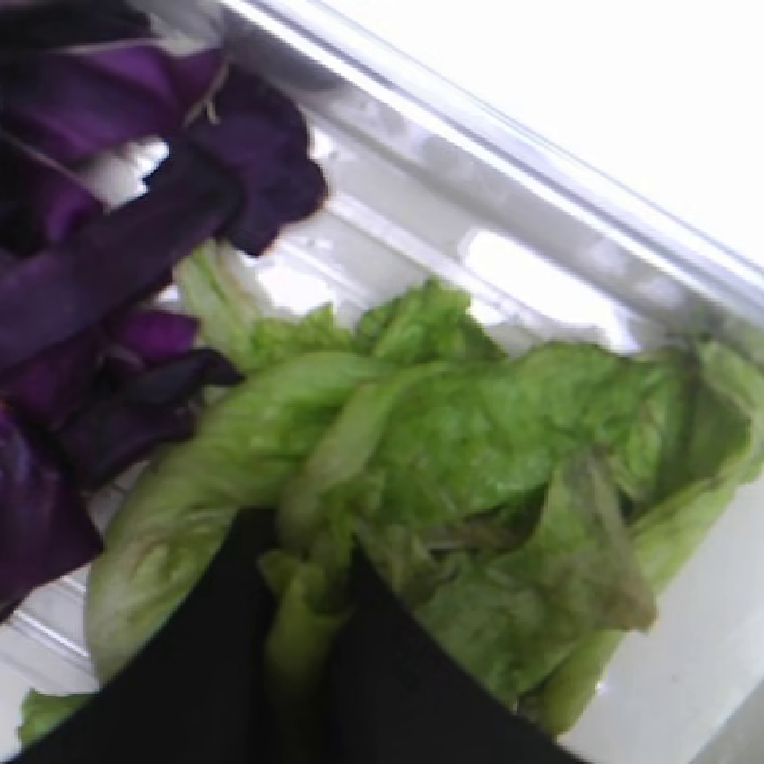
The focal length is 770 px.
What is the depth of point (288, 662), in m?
0.089
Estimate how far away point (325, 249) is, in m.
0.131
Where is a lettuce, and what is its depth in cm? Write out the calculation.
Pixel: (449, 463)
Edges: (159, 463), (694, 550)
Span in pixels = √((694 - 159)² + (550 - 463)²) = 542 px
Real span ≈ 8.5 cm
Distance from the camera = focal length × real span / span in pixels = 770 × 8.5 / 542 = 12.1 cm
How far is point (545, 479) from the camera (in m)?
0.115
